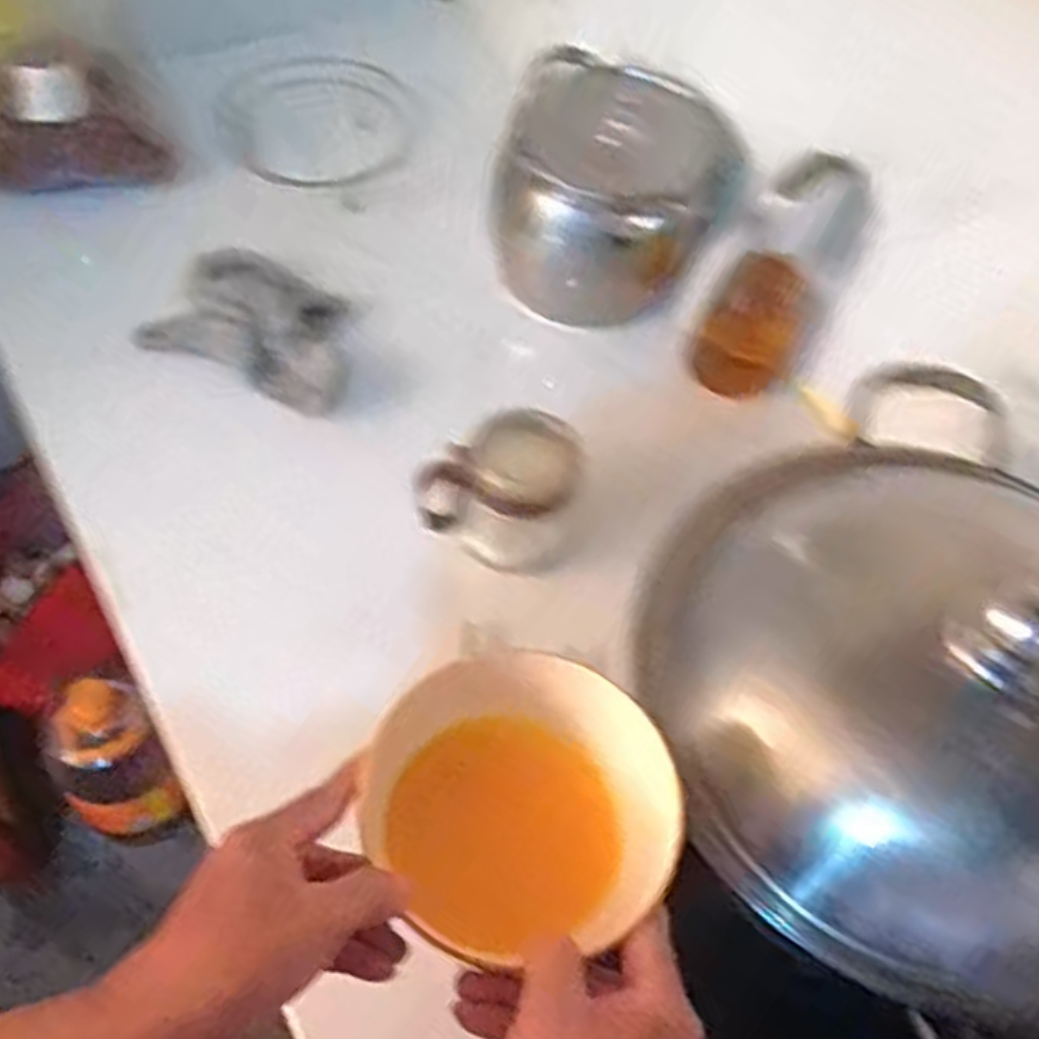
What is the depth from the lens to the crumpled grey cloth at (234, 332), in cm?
86.2
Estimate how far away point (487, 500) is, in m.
0.72
